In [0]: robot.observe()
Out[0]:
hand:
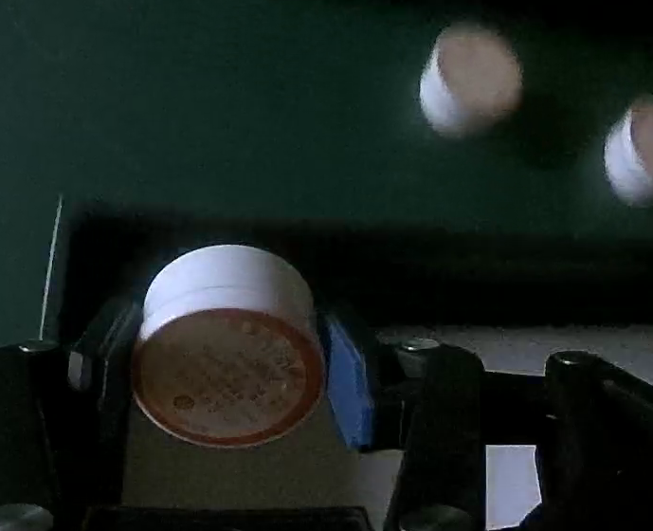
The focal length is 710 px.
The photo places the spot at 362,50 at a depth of 29.9 cm.
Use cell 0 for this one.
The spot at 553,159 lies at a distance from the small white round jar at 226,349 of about 22.4 cm.
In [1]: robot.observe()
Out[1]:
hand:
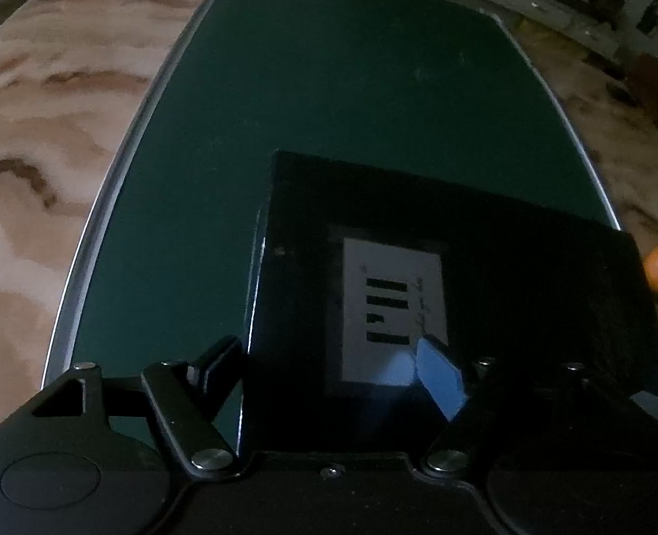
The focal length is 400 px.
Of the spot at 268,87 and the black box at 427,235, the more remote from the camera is the spot at 268,87.
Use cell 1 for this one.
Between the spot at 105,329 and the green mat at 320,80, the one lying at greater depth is the green mat at 320,80.
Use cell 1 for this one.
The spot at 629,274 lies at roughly 20.7 cm from the camera.
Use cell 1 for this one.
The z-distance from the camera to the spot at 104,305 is 23.8 cm.
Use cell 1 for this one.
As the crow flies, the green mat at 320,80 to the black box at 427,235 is 30.0 cm.
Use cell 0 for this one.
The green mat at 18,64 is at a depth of 26.7 cm.
